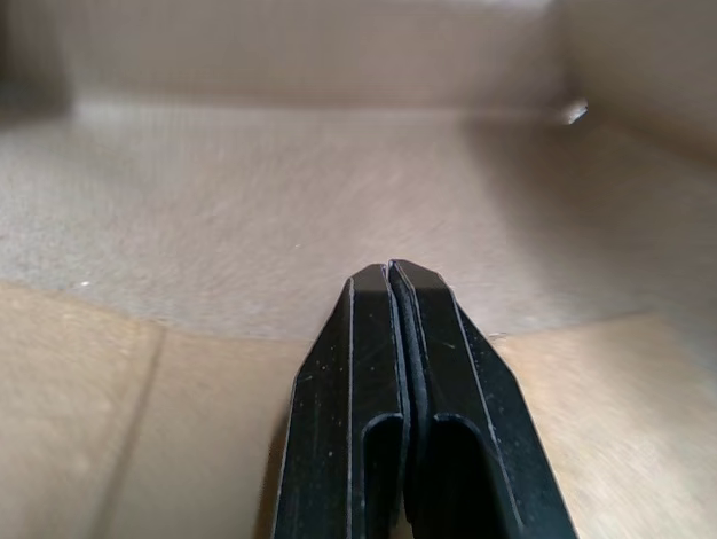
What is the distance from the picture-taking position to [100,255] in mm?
108

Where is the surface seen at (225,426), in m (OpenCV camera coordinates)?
(-0.024, 0.028, 0.079)

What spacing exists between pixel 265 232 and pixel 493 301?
60 mm

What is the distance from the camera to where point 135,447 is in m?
0.075

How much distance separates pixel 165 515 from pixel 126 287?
0.052 meters

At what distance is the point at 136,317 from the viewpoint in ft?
0.310

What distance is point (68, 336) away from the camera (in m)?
0.089

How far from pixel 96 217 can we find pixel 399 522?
0.342ft

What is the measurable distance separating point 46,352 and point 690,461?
123mm

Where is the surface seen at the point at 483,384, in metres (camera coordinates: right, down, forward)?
(0.017, 0.016, 0.062)

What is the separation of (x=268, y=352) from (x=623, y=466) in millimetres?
69

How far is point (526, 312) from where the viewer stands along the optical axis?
0.106 m

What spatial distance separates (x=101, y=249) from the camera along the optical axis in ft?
0.359

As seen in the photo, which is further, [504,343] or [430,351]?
[504,343]

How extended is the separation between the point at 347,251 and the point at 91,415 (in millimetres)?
66

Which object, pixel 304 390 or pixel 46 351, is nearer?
pixel 304 390

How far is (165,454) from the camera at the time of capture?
7.4cm

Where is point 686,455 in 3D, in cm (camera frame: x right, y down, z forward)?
(6.0, 3.4, 8.3)

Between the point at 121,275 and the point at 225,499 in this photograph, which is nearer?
the point at 225,499

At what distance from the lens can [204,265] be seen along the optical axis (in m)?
0.109

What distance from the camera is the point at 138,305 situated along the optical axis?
0.319 feet
